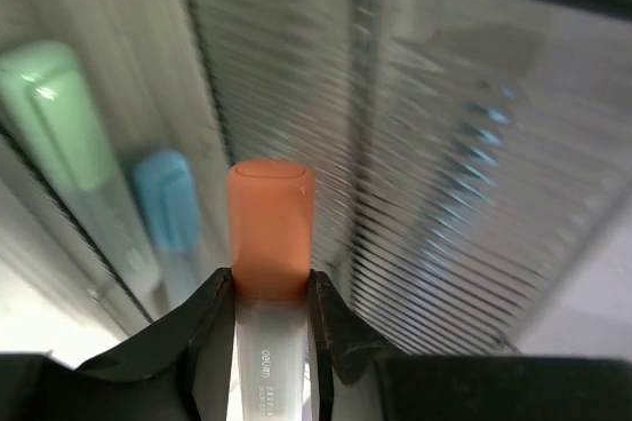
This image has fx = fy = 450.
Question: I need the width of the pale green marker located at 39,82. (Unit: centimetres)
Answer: 2.6

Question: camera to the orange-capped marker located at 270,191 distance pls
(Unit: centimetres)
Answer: 11.6

